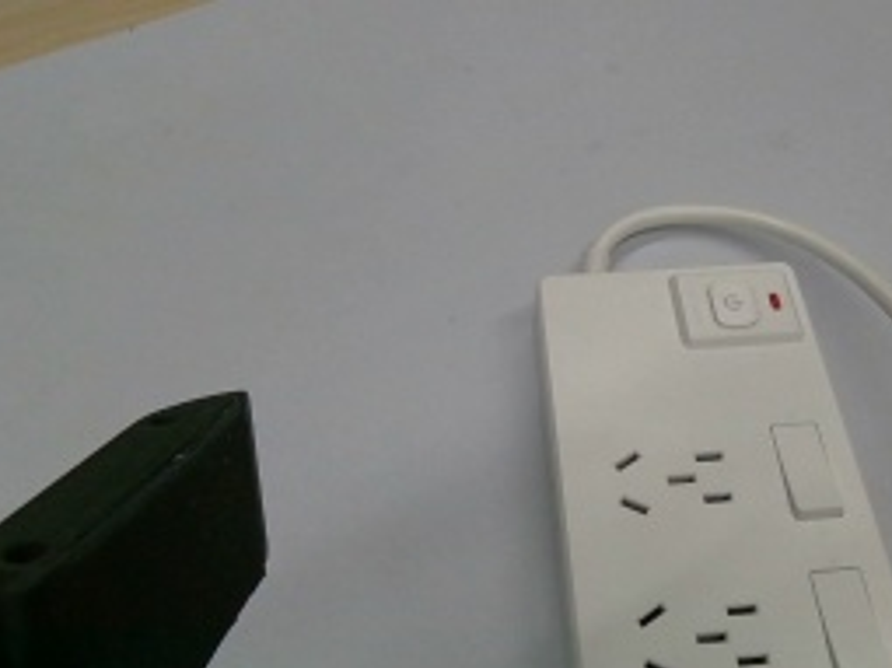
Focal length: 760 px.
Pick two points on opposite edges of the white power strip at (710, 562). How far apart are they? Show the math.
Real span: about 8.3 cm
Endpoints: (570, 577), (880, 545)
Span in the image = sqrt((880 - 570)^2 + (577 - 545)^2) = 312 px
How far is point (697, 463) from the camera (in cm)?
21.5
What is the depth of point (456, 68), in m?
0.339
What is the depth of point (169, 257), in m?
0.283
